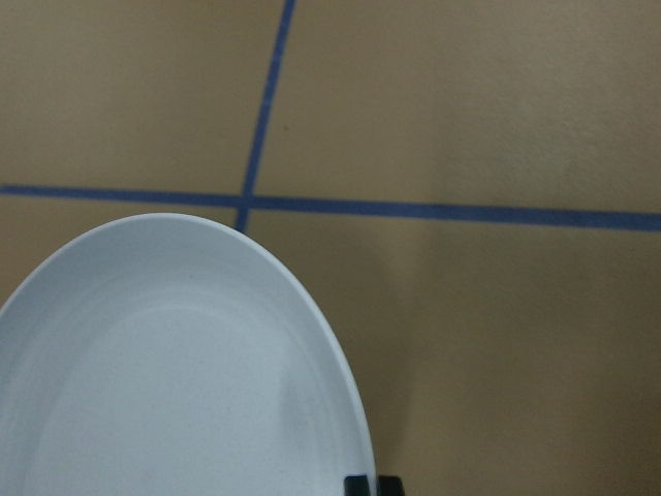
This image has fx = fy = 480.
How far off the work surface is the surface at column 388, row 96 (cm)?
Its height is 0.0 centimeters.
